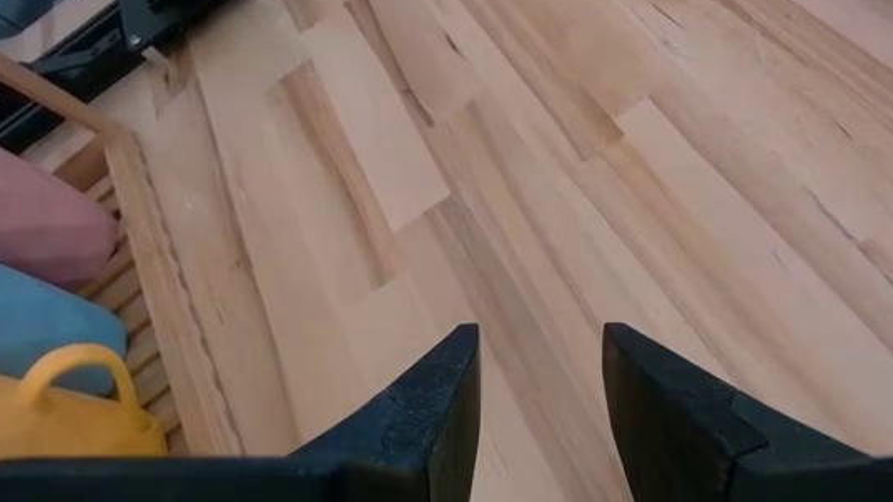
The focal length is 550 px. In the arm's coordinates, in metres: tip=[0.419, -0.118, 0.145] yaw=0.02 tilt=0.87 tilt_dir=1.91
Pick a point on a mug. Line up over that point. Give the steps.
Mug: pixel (32, 419)
Going straight down, the gripper lands at: (641, 433)
Offset right in the picture ≈ -0.247 m
Offset up in the picture ≈ 0.004 m
Picture right, in the arm's axes = (cos(yaw), sin(yaw)) = (cos(0.02), sin(0.02)) = (1.000, 0.020)
Picture up, in the arm's axes = (-sin(yaw), cos(yaw)) = (-0.020, 1.000)
Move = offset right × picture right + offset up × picture up = -0.247 × (1.000, 0.020) + 0.004 × (-0.020, 1.000) = (-0.247, -0.001) m
Target = tip + move = (0.419, -0.118) + (-0.247, -0.001) = (0.172, -0.119) m
Distance to move = √((-0.247)² + (-0.001)²) = 0.247 m
Lined up before moving (within 0.02 m)? 0.247 ≥ 0.02, so no
